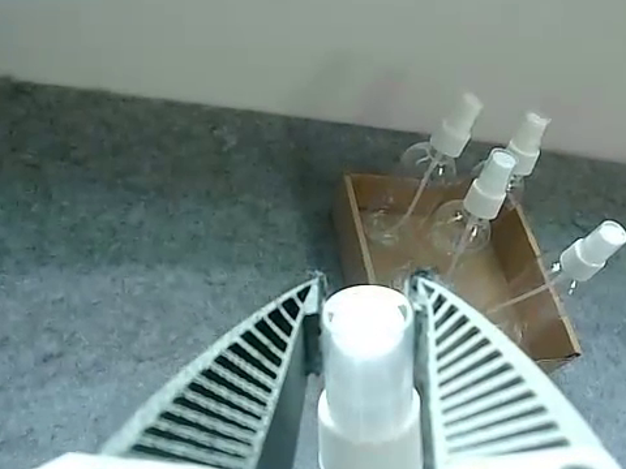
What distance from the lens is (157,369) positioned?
361 millimetres

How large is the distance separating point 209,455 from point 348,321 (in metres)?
0.04

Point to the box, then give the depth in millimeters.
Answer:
[354, 226], 423 millimeters

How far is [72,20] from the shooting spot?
426 mm

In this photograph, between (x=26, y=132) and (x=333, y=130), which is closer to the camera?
(x=26, y=132)

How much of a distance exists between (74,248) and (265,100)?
0.20m

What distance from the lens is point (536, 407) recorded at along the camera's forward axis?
0.09 meters

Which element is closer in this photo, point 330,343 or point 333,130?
point 330,343

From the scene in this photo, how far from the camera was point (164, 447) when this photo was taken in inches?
3.37

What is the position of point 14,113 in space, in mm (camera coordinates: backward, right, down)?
(-444, -217, -88)

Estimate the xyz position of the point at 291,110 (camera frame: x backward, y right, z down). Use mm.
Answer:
(-523, -19, -111)

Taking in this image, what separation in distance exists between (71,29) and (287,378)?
0.41m

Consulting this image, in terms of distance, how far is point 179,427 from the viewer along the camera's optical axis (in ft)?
0.29

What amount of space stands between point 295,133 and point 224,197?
0.336ft

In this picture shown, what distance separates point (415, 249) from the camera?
477 mm

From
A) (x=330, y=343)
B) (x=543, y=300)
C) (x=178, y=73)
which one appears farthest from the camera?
(x=178, y=73)

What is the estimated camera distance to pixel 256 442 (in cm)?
8.9

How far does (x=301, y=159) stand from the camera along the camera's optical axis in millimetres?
502
